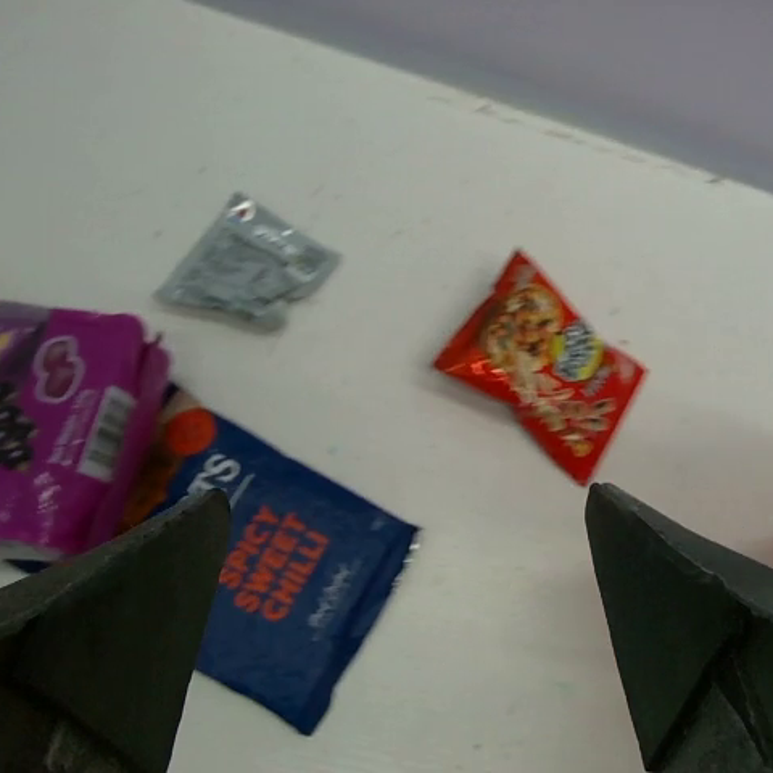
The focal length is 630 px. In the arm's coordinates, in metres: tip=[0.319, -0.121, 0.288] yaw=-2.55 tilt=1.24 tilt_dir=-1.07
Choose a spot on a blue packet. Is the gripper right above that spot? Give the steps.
Blue packet: pixel (295, 588)
Going straight down, the gripper lands at: (313, 586)
Offset right in the picture: about -0.011 m
Offset up in the picture: about -0.001 m
Picture right, in the arm's axes = (cos(yaw), sin(yaw)) = (cos(-2.55), sin(-2.55)) = (-0.830, -0.558)
Picture up, in the arm's axes = (-sin(yaw), cos(yaw)) = (0.558, -0.830)
Move = offset right * picture right + offset up * picture up = -0.011 * (-0.830, -0.558) + (-0.001) * (0.558, -0.830) = (0.009, 0.007) m
New position = tip + move = (0.319, -0.121) + (0.009, 0.007) = (0.328, -0.114) m
Length of the move = sqrt(0.009^2 + 0.007^2) = 0.011 m
Lined up (within 0.02 m)? 0.011 < 0.02, so yes
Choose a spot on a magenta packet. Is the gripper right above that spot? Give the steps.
Magenta packet: pixel (33, 411)
Going straight down, the gripper lands at: (313, 586)
Offset right in the picture: about -0.151 m
Offset up in the picture: about 0.076 m
Picture right, in the arm's axes = (cos(yaw), sin(yaw)) = (cos(-2.55), sin(-2.55)) = (-0.830, -0.558)
Picture up, in the arm's axes = (-sin(yaw), cos(yaw)) = (0.558, -0.830)
Move = offset right * picture right + offset up * picture up = -0.151 * (-0.830, -0.558) + 0.076 * (0.558, -0.830) = (0.168, 0.021) m
New position = tip + move = (0.319, -0.121) + (0.168, 0.021) = (0.487, -0.100) m
Length of the move = sqrt(0.168^2 + 0.021^2) = 0.169 m
Lined up (within 0.02 m)? 0.169 >= 0.02, so no
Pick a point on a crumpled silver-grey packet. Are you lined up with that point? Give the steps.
Crumpled silver-grey packet: pixel (248, 260)
Going straight down, the gripper lands at: (313, 586)
Offset right in the picture: about -0.062 m
Offset up in the picture: about 0.218 m
Picture right, in the arm's axes = (cos(yaw), sin(yaw)) = (cos(-2.55), sin(-2.55)) = (-0.830, -0.558)
Picture up, in the arm's axes = (-sin(yaw), cos(yaw)) = (0.558, -0.830)
Move = offset right * picture right + offset up * picture up = -0.062 * (-0.830, -0.558) + 0.218 * (0.558, -0.830) = (0.173, -0.146) m
New position = tip + move = (0.319, -0.121) + (0.173, -0.146) = (0.492, -0.267) m
Length of the move = sqrt(0.173^2 + (-0.146)^2) = 0.226 m
Lined up (within 0.02 m)? 0.226 >= 0.02, so no
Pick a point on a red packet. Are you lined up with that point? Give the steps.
Red packet: pixel (543, 363)
Going straight down, the gripper lands at: (313, 586)
Offset right in the picture: about 0.144 m
Offset up in the picture: about 0.150 m
Picture right, in the arm's axes = (cos(yaw), sin(yaw)) = (cos(-2.55), sin(-2.55)) = (-0.830, -0.558)
Picture up, in the arm's axes = (-sin(yaw), cos(yaw)) = (0.558, -0.830)
Move = offset right * picture right + offset up * picture up = 0.144 * (-0.830, -0.558) + 0.150 * (0.558, -0.830) = (-0.036, -0.205) m
New position = tip + move = (0.319, -0.121) + (-0.036, -0.205) = (0.283, -0.326) m
Length of the move = sqrt((-0.036)^2 + (-0.205)^2) = 0.208 m
Lined up (within 0.02 m)? 0.208 >= 0.02, so no
